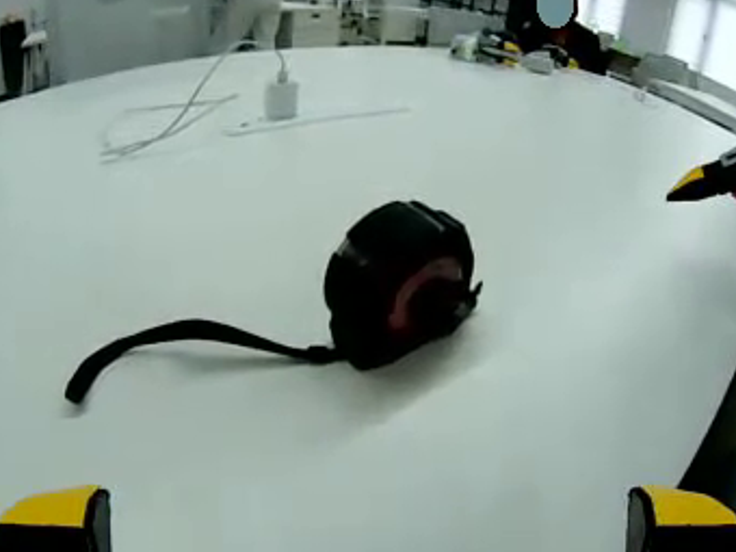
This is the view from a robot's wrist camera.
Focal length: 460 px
[request] Distance of the point at (579, 310) from the lens?
A. 0.324 m
B. 0.190 m
[reply] A
[request] distance camera the point at (94, 386)
A. 0.399 m
B. 0.071 m
C. 0.224 m
D. 0.126 m
[reply] C
[request] Of the point at (139, 416) and the point at (317, 327), which sits deeper in the scene?
A. the point at (317, 327)
B. the point at (139, 416)
[reply] A
[request] If you measured straight from the point at (615, 219) to the point at (579, 310) with a ruler, what would you get?
A. 0.211 m
B. 0.099 m
C. 0.963 m
D. 0.451 m
[reply] A
[request] What is the Euclidean distance between the point at (648, 280) and the point at (317, 327)?
A. 0.201 m
B. 0.132 m
C. 0.307 m
D. 0.469 m
[reply] C
[request] Does the point at (457, 130) sit beyond the 0.4 m mark from the camera?
A. No
B. Yes
[reply] B
